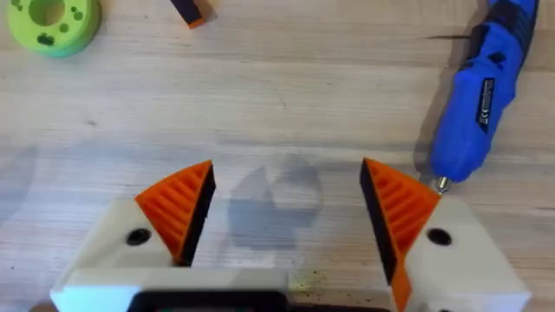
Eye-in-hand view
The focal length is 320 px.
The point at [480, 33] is 2.6 cm above the tabletop.
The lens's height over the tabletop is 32.8 cm.
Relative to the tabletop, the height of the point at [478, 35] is 2.5 cm.
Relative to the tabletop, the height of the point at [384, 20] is 0.0 cm.
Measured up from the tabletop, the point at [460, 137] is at 4.1 cm.
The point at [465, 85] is 3.4 cm above the tabletop.
